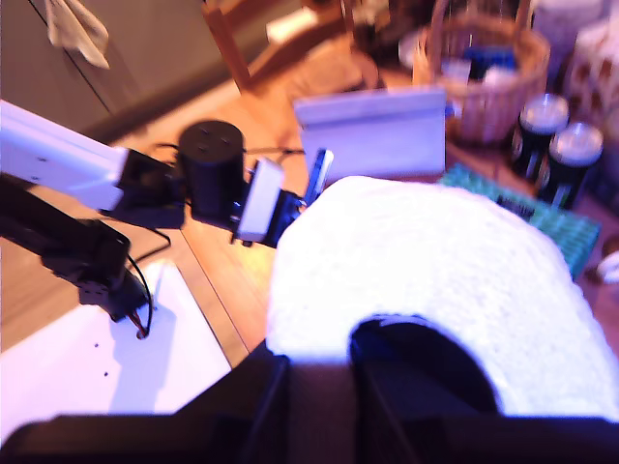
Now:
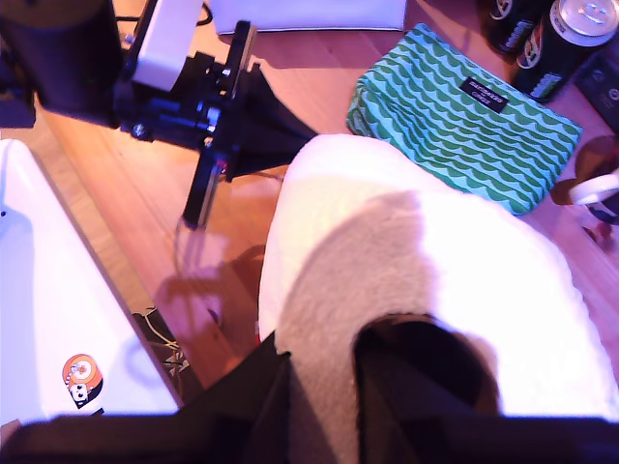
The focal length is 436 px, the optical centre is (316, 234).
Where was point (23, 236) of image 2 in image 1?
[169, 324]
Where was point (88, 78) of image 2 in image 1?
moved
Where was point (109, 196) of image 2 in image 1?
[231, 294]
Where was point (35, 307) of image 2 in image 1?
[173, 376]
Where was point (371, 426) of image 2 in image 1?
on the gripper
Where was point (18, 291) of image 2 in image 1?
[162, 364]
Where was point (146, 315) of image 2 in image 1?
hidden
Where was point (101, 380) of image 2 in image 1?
hidden
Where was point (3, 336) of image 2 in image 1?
[147, 399]
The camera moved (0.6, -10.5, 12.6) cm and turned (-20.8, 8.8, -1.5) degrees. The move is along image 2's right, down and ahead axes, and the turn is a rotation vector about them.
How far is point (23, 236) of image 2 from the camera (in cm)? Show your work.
Match in image 1: (169, 324)
Lens distortion: small
Without the rotation = (169, 324) rotated by (20.8, -8.8, 1.5) degrees = (90, 159)
Disparity in y = 159 − 236 = -77 px
Pixels from centre = 159 − 234 = -75 px
Depth = (focal length × move down − pixels from centre × move ahead) / disparity = (436 × (-10.5) − (-75) × 12.6) / (-77) = (-4578 − (-945)) / (-77) = -3633 / (-77) = 47.2 cm
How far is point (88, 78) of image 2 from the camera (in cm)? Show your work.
Match in image 1: it moved, so can't triangulate
Estimated depth ≈ 26.2 cm
